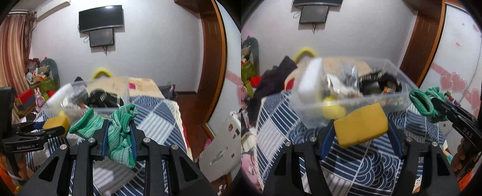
Relative to the camera, the white block located at [311, 81] sits at a depth of 128 mm.
The camera is separated from the yellow sponge located at [361, 125] by 105 mm.
The camera sees the yellow ball located at [333, 111] at a depth of 136 mm.
Depth-wise, of the surface at [328, 25] and the surface at [338, 154], the nearer is the surface at [338, 154].
The surface at [365, 40] is at a depth of 1440 mm.
Measured from the camera, the surface at [307, 102] is 125 mm away.
